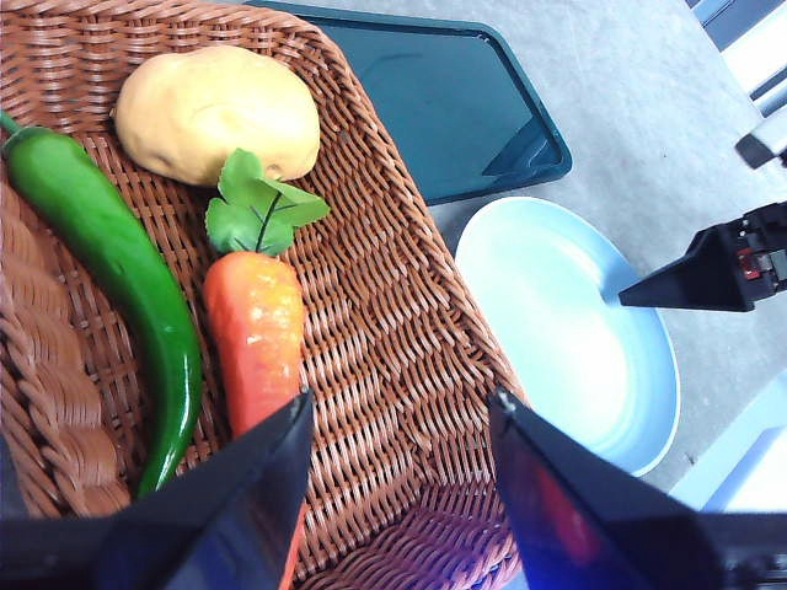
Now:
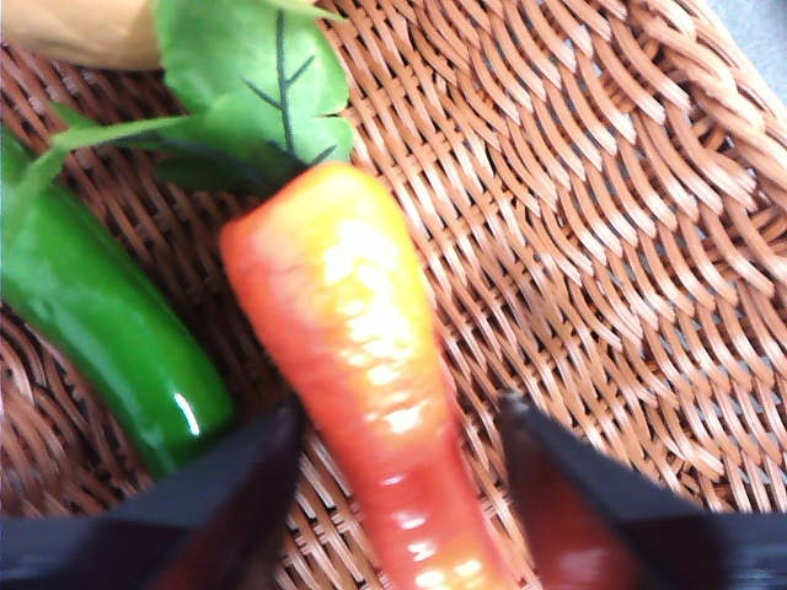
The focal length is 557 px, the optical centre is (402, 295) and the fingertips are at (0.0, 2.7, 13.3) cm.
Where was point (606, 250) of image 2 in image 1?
[390, 324]
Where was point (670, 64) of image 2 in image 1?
[423, 247]
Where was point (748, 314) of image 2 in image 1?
[446, 357]
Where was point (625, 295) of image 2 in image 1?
[395, 350]
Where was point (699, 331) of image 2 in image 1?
[426, 368]
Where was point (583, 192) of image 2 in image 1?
[382, 297]
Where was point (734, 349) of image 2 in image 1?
[442, 378]
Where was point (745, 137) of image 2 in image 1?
[447, 277]
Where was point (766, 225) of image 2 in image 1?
[453, 315]
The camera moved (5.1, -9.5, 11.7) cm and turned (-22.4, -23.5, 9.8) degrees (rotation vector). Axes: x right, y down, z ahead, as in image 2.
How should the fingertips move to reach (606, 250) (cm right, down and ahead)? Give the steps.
Match in image 1: (390, 324)
Lens distortion: small
Corrected for the turn = (390, 324) rotated by (22.4, 23.5, -9.8) degrees = (624, 69)
Shift in y = 69 - 250 = -181 px
Pixels from centre = 69 - 295 = -226 px
Depth = (focal length * move down - pixels from centre * move ahead) / shift = (557 * (-9.5) - (-226) * 11.7) / (-181) = (-5291.5 - (-2644.2)) / (-181) = -2647.3 / (-181) = 14.6 cm
Right of the camera = (x - centre x) * depth / focal length = (606 - 402) * 14.6 / 557 = 5.3 cm
Down from the camera = (y - centre y) * depth / focal length = (250 - 295) * 14.6 / 557 = -1.2 cm
Offset = (right, down, depth) - fingertips = (5.3, -1.2, 14.6) - (0.0, 2.7, 13.3) = (5.3, -3.9, 1.3) cm
Would closing now pinch that exact spot? no
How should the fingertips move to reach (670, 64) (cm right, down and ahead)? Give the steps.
Match in image 1: (423, 247)
Lens distortion: small
Corrected for the turn = (423, 247) rotated by (22.4, 23.5, -9.8) degrees = (658, -42)
Shift in y = -42 - 64 = -106 px
Pixels from centre = -42 - 295 = -337 px
Depth = (focal length * move down - pixels from centre * move ahead) / shift = (557 * (-9.5) - (-337) * 11.7) / (-106) = (-5291.5 - (-3942.9)) / (-106) = -1348.6 / (-106) = 12.7 cm
Right of the camera = (x - centre x) * depth / focal length = (670 - 402) * 12.7 / 557 = 6.1 cm
Down from the camera = (y - centre y) * depth / focal length = (64 - 295) * 12.7 / 557 = -5.3 cm
Offset = (right, down, depth) - fingertips = (6.1, -5.3, 12.7) - (0.0, 2.7, 13.3) = (6.1, -8.0, -0.6) cm
Would closing now pinch that exact spot? no
